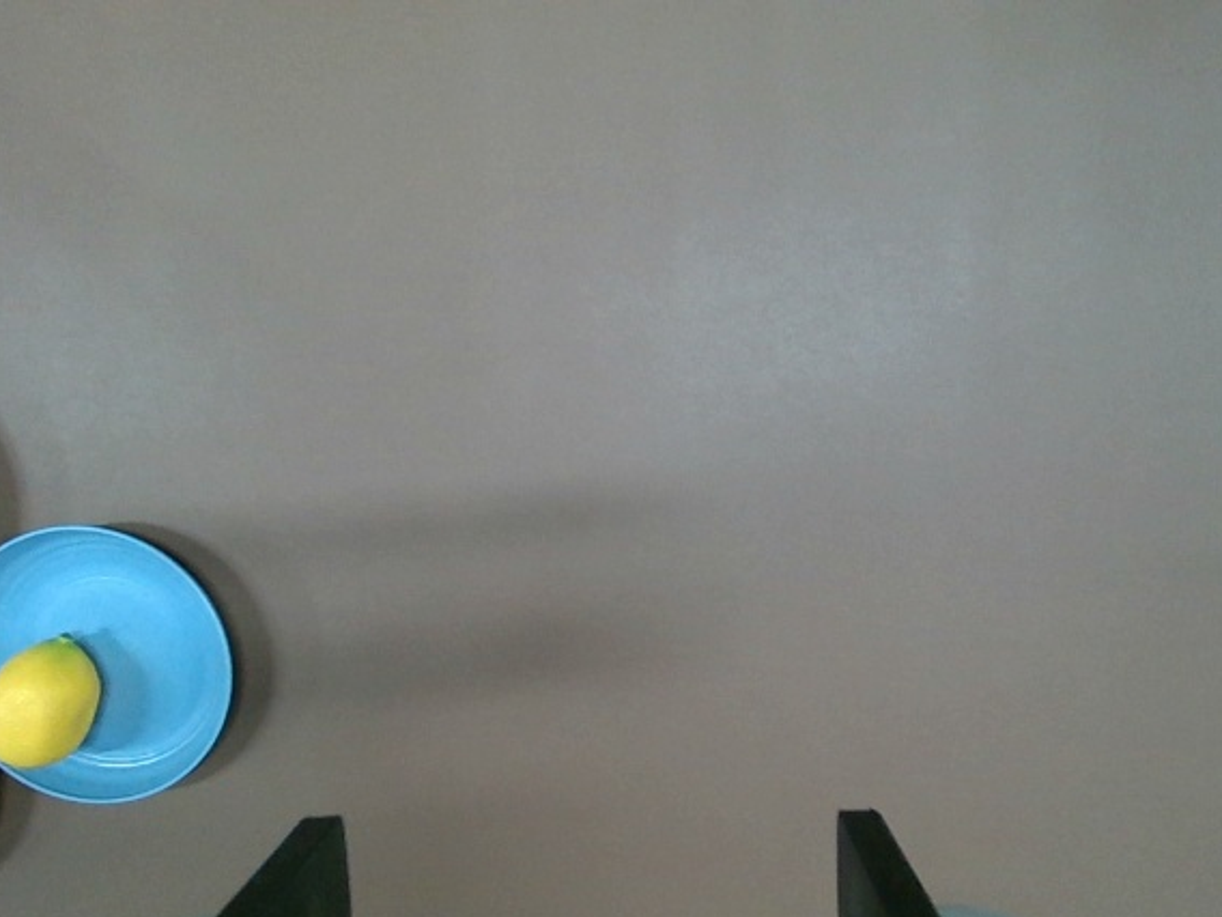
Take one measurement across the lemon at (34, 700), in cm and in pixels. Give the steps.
Real span ≈ 7.1 cm
Endpoints: (1, 667), (79, 745)
Span in the image = √((79 - 1)² + (745 - 667)²) = 110 px
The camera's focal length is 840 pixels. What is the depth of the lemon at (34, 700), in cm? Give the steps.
Distance from the camera = focal length × real span / span in the image = 840 × 7.1 / 110 = 54.2 cm
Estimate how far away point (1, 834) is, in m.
0.617
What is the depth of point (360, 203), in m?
0.548
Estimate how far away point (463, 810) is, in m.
0.609
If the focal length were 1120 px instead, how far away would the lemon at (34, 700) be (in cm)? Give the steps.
Distance from the camera = focal length × real span / span in the image = 1120 × 7.1 / 110 = 72.3 cm
